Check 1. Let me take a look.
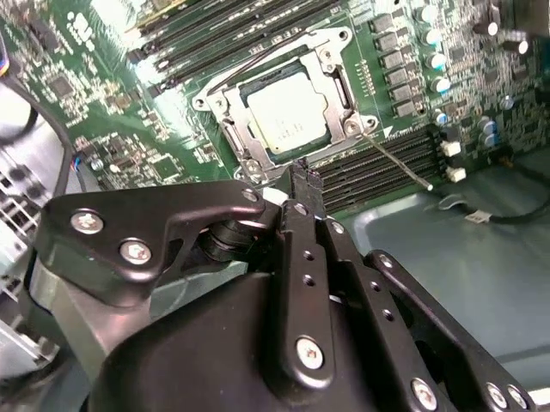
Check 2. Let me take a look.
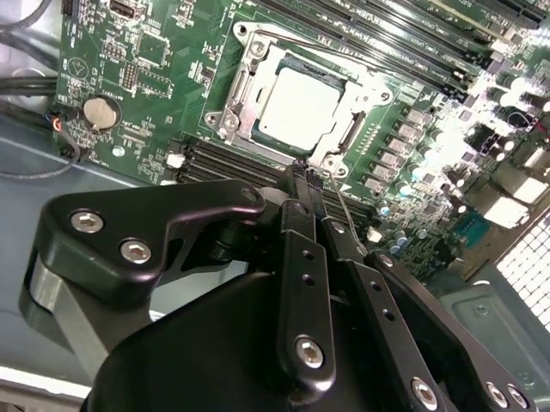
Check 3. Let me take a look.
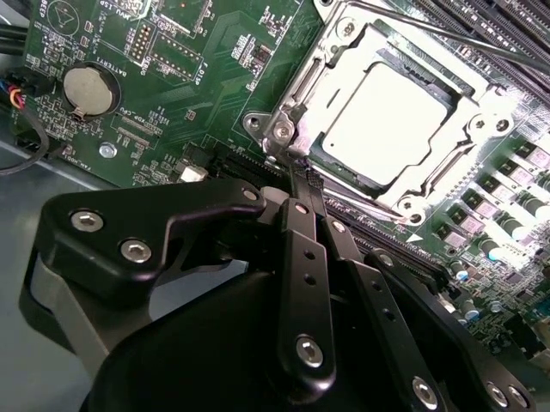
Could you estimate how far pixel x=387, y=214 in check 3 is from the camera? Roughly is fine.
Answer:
17 centimeters
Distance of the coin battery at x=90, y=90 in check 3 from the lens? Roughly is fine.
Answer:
14 centimeters
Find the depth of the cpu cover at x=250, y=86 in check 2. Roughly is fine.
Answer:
20 centimeters
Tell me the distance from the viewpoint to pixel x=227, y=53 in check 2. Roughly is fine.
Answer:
20 centimeters
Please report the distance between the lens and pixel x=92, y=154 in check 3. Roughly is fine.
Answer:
16 centimeters
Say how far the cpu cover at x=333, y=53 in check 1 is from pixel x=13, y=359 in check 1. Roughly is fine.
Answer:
28 centimeters
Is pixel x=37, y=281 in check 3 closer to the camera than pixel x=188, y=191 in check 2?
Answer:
Yes
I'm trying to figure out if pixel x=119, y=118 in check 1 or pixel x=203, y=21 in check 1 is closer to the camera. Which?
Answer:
Pixel x=203, y=21 in check 1
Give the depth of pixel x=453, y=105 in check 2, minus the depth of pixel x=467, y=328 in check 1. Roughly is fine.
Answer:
6 centimeters
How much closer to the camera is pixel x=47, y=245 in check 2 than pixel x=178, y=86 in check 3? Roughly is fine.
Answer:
8 centimeters
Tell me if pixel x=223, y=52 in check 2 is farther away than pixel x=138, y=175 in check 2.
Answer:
No
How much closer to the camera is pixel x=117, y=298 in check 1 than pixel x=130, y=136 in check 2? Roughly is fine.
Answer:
16 centimeters
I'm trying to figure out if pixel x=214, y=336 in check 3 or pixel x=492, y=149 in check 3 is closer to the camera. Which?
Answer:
Pixel x=214, y=336 in check 3
